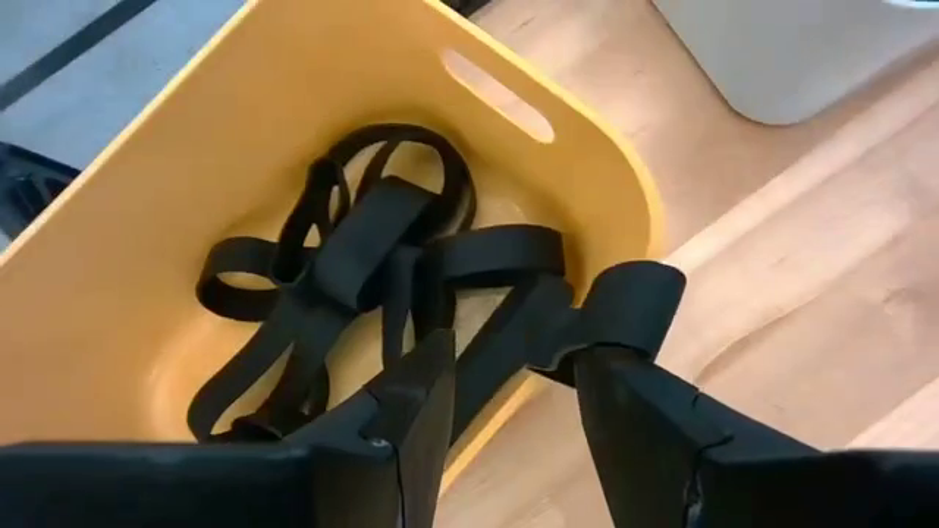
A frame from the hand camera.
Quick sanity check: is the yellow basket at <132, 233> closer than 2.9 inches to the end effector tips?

No

